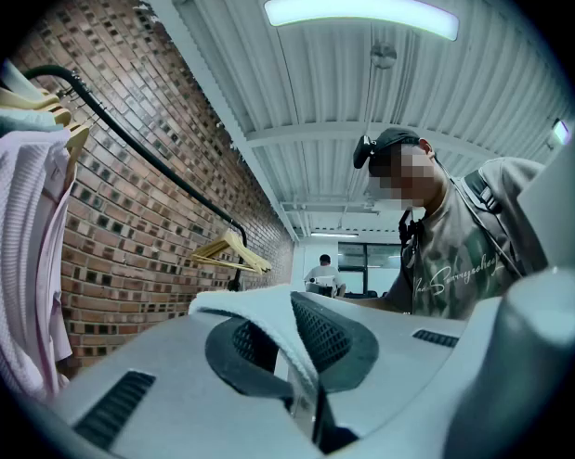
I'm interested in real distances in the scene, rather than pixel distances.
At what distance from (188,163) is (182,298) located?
89.6 cm

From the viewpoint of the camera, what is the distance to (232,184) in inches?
50.18

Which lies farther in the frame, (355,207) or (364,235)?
(364,235)

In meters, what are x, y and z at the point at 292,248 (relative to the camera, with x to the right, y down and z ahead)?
(0.139, 0.588, 4.184)

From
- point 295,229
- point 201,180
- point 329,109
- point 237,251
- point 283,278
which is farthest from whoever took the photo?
point 295,229

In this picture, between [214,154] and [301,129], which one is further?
[301,129]

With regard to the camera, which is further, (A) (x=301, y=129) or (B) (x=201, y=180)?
(A) (x=301, y=129)

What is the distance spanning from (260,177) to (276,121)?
2.482ft

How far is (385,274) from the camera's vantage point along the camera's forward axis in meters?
3.773

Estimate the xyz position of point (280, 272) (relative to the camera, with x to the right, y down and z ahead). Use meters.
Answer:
(-0.145, 0.964, 3.082)

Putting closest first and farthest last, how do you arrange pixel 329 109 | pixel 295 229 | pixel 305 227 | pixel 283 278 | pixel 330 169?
1. pixel 329 109
2. pixel 330 169
3. pixel 283 278
4. pixel 305 227
5. pixel 295 229

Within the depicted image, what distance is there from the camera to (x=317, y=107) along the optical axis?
1162 millimetres

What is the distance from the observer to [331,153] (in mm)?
1730

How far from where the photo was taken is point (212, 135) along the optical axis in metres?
0.912

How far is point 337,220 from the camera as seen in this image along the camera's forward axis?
3.577 meters

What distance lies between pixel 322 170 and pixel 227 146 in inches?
57.78

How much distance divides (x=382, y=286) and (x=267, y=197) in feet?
13.867

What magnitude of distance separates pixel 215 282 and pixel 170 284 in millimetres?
430

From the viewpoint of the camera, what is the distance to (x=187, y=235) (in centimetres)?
80.9

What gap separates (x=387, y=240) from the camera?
392.6 centimetres

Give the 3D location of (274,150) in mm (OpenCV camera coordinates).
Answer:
(-182, -1115, 1807)

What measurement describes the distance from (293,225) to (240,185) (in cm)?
274.7

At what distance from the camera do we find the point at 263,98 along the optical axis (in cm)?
113.1
